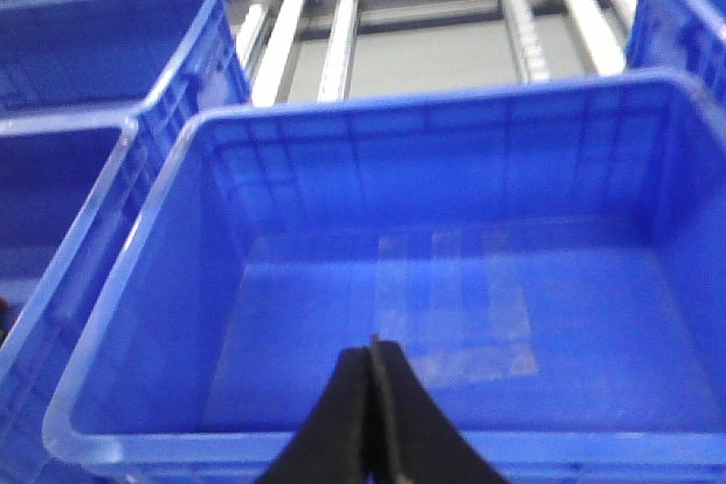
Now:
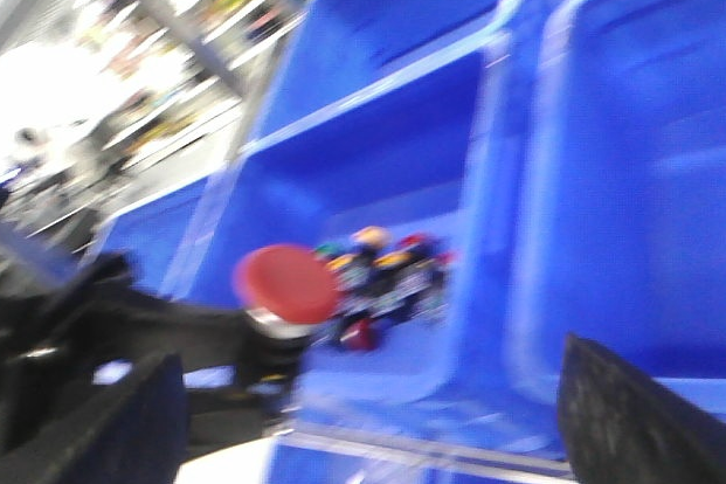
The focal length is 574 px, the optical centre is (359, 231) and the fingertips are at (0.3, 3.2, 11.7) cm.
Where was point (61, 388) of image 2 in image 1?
out of view
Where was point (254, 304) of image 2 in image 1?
out of view
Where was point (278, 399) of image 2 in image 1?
out of view
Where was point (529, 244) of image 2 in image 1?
[98, 313]
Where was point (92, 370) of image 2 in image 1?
out of view
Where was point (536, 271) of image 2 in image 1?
[92, 339]
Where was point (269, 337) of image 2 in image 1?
out of view
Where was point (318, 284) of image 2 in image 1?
out of view
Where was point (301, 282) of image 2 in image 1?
out of view
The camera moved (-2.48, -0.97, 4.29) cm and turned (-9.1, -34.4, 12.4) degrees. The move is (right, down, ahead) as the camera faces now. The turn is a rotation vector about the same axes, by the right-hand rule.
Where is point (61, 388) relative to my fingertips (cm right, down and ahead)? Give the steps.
Match in image 1: out of view, so can't triangulate
Estimated depth: about 22.6 cm
Right of the camera: about -11.6 cm
Down from the camera: about 6.1 cm
From the fingertips = (right, down, depth) - fingertips = (-11.6, 6.1, 22.6) - (0.3, 3.2, 11.7) = (-11.9, 2.9, 10.9) cm
Would closing now pinch that exact spot? no
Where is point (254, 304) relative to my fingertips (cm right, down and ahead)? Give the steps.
Match in image 1: out of view, so can't triangulate
Estimated depth: about 19.7 cm
Right of the camera = (x - centre x) * depth / focal length = (254 - 359) * 19.7 / 574 = -3.6 cm
Down from the camera = (y - centre y) * depth / focal length = (304 - 231) * 19.7 / 574 = 2.5 cm
From the fingertips = (right, down, depth) - fingertips = (-3.6, 2.5, 19.7) - (0.3, 3.2, 11.7) = (-3.9, -0.7, 8.0) cm
Would closing now pinch that exact spot? no
